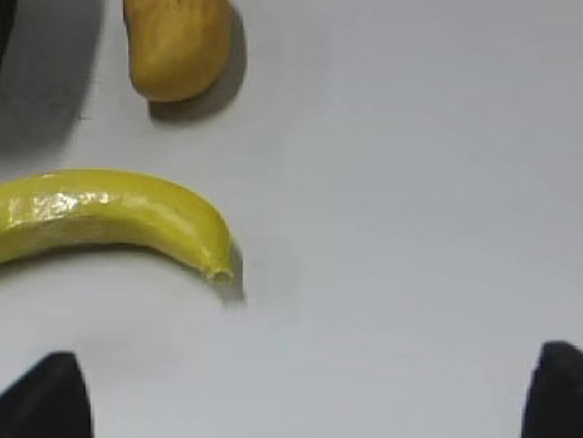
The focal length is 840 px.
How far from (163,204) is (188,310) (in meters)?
0.05

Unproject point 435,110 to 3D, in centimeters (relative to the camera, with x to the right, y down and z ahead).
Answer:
(8.3, -6.3, 48.3)

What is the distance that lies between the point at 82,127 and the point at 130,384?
17.0 centimetres

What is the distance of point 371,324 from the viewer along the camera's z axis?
1.303 ft

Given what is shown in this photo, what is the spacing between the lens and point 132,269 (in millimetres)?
423

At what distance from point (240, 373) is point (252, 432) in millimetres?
29

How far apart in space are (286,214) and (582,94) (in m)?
0.19

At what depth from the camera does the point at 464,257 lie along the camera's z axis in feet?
1.37

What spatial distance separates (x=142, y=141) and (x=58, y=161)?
0.05m

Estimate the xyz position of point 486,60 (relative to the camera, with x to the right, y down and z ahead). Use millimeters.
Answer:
(118, -96, 508)

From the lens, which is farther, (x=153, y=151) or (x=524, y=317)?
(x=153, y=151)

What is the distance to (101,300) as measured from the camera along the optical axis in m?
0.41

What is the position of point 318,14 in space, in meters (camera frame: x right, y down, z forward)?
(0.018, -0.131, 0.541)

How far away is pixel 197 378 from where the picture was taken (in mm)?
384

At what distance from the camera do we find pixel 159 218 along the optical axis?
405 millimetres

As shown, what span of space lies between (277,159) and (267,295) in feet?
0.29

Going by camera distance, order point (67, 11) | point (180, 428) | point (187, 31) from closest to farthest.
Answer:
point (180, 428), point (187, 31), point (67, 11)

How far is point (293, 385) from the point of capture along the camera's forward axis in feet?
1.24

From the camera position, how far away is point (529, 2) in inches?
21.25

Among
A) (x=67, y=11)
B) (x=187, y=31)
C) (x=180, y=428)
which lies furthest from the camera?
(x=67, y=11)

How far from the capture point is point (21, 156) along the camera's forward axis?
475 mm

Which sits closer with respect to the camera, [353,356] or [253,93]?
[353,356]
